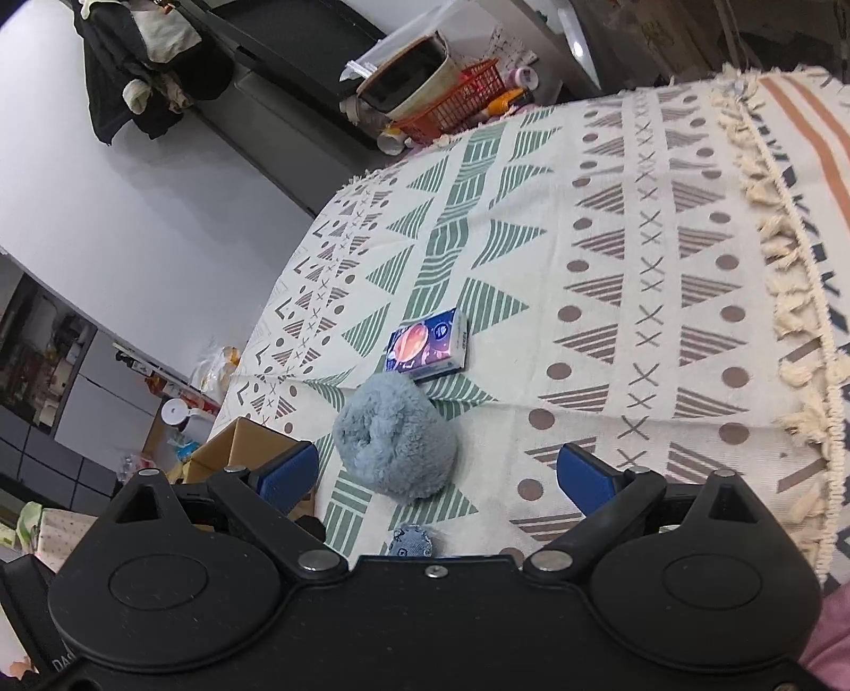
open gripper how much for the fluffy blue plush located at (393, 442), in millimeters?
~88 mm.
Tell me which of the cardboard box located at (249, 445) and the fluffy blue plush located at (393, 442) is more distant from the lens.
The cardboard box.
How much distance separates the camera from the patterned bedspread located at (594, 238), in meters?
~0.291 m.
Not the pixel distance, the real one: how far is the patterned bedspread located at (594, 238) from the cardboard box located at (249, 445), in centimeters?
~34.1 cm.
